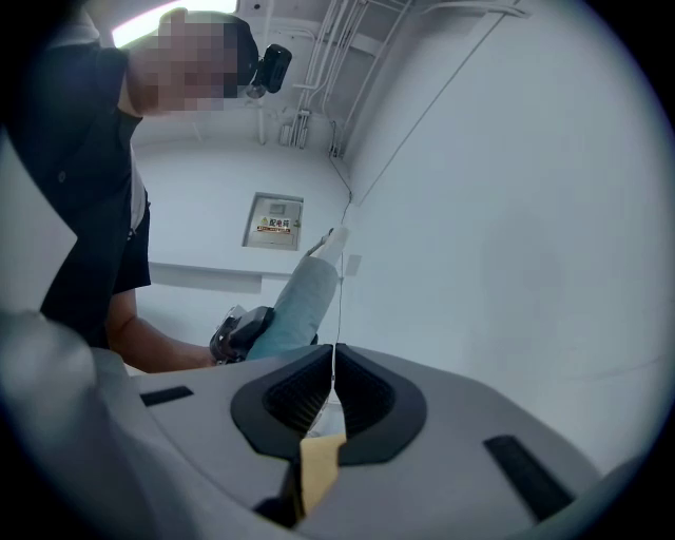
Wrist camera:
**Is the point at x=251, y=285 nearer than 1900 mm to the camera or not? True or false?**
True

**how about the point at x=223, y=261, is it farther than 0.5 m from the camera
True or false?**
True

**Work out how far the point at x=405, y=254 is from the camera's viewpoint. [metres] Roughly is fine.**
About 0.77 m.

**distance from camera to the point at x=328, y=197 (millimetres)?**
Maybe 1520 mm.

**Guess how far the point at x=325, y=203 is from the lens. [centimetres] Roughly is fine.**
149 cm.

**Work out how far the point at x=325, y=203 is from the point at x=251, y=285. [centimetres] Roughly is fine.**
Looks like 101 cm.

